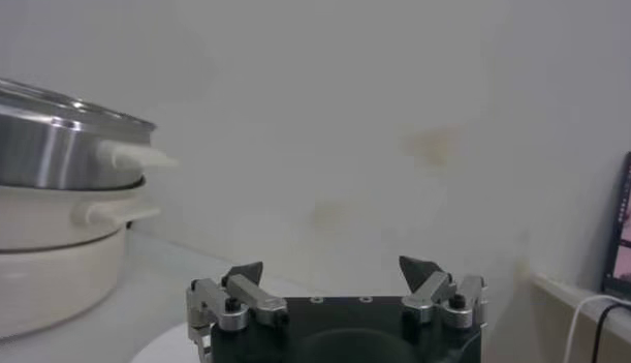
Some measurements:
1. Please compare pixel 561,219 and pixel 123,176 and say which is nearer to the camera.
pixel 123,176
2. Give me the depth of pixel 329,160. In cm, please.
63.0 centimetres
3. What's the distance from my viewpoint to pixel 259,184? In cm, please.
64.0 centimetres
4. At what distance from the camera does pixel 160,349 appear? In cm, please.
32.6 centimetres
5. please estimate depth for pixel 62,225
In cm, please.
31.3 centimetres
